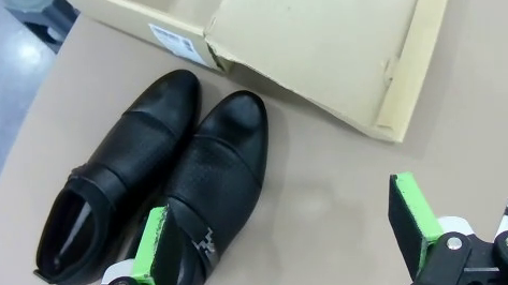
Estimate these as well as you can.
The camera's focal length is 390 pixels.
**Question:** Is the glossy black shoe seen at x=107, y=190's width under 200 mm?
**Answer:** yes

